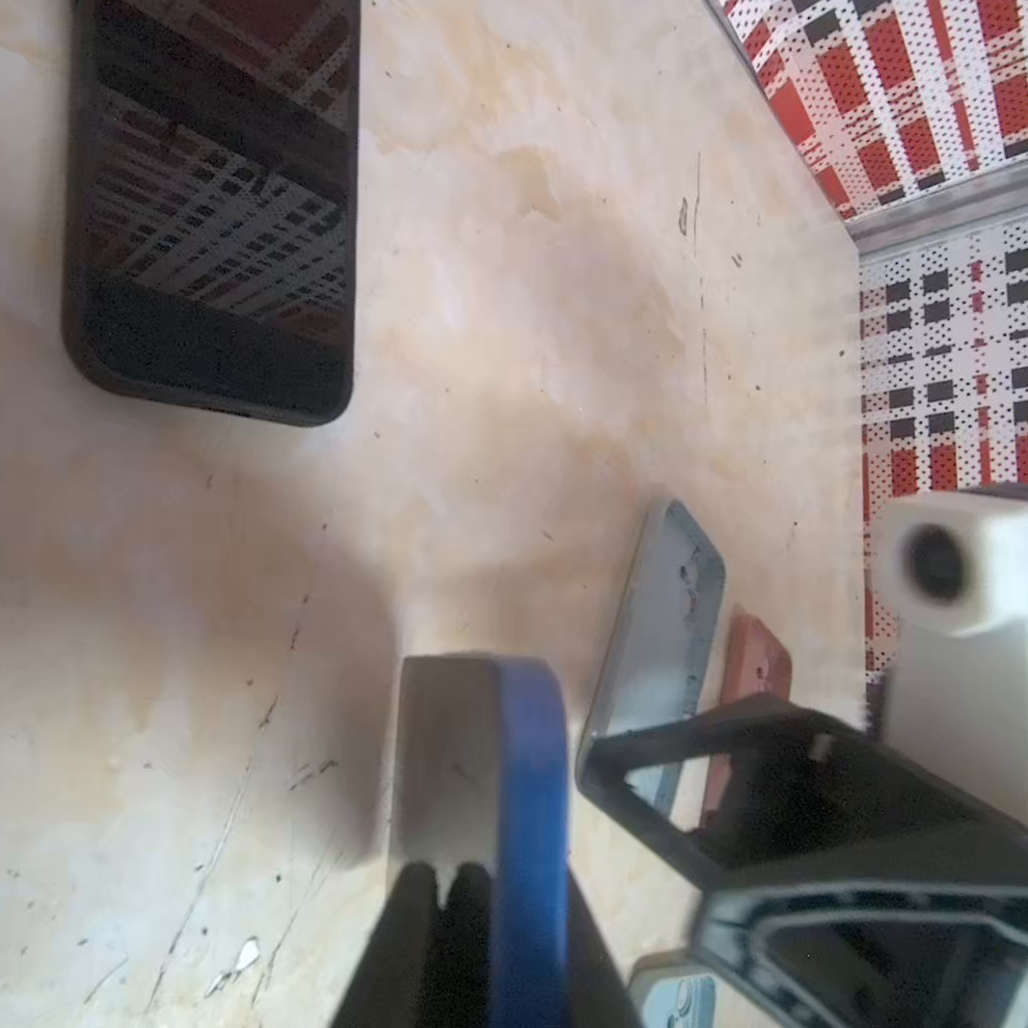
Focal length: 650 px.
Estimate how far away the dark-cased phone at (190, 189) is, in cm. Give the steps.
True span ≈ 7.8 cm
Opposite edges: (65, 187), (357, 192)
Span in pixels = √((357 - 65)² + (192 - 187)²) = 292 px
Distance from the camera = focal length · true span / span in pixels = 650 · 7.8 / 292 = 17.4 cm
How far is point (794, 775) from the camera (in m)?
0.204
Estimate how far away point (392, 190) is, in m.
0.220
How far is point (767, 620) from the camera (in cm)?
44.1
